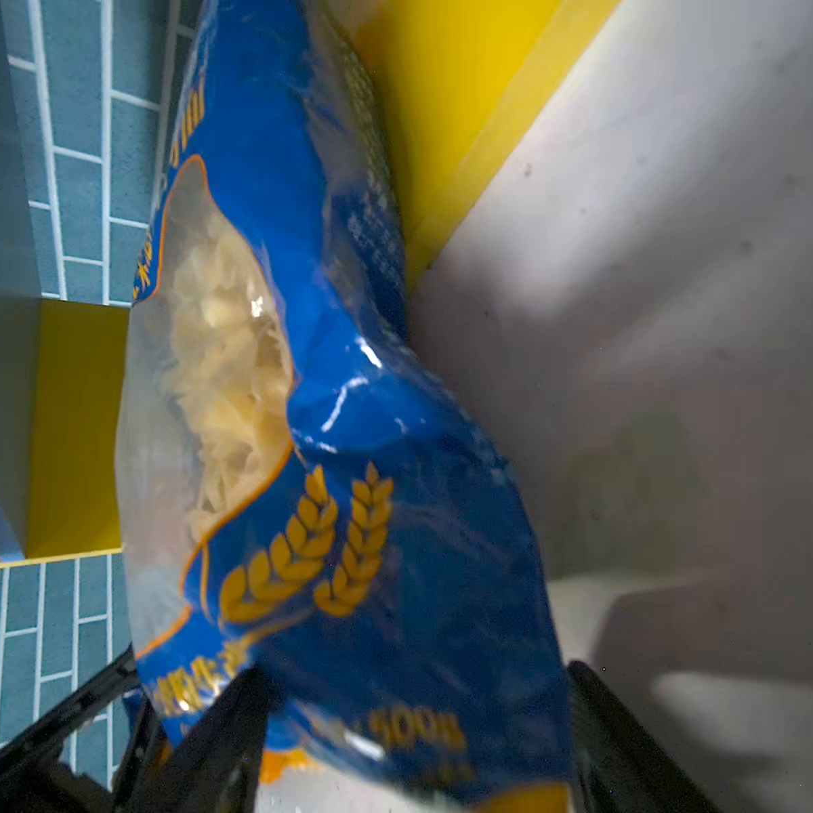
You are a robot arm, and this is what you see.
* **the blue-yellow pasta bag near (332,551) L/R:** Left.
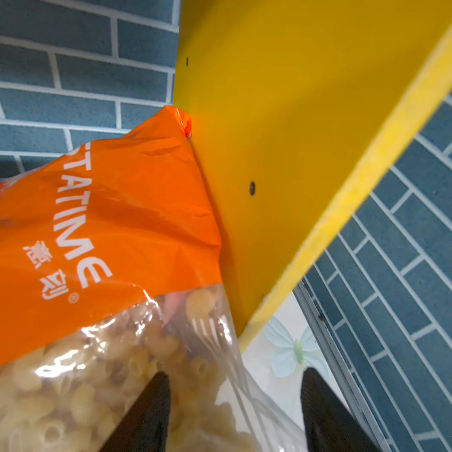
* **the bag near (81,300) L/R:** Left.
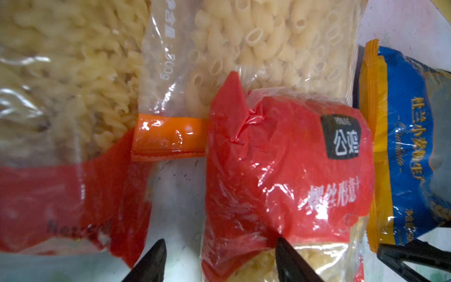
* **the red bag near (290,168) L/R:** Right.
